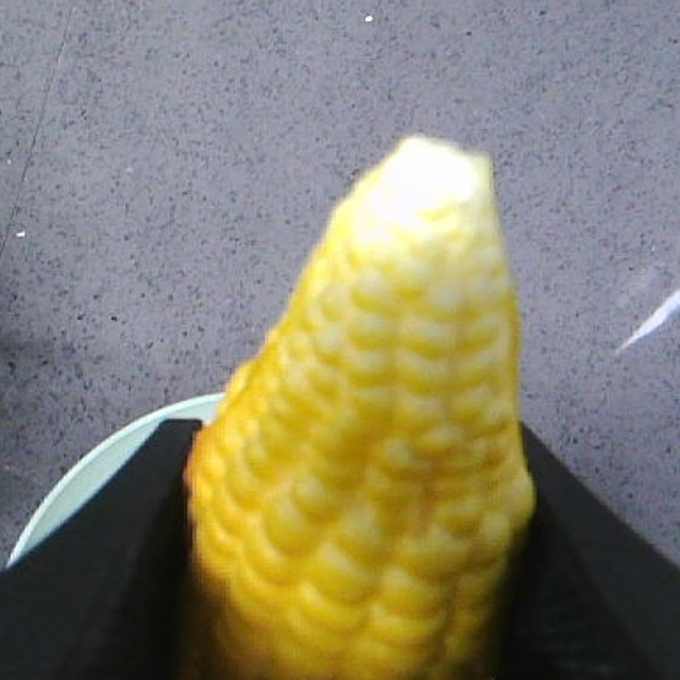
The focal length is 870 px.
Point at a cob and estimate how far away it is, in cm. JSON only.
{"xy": [359, 486], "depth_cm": 8.6}
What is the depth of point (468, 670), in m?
0.097
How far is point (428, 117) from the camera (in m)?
0.484
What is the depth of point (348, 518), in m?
0.087
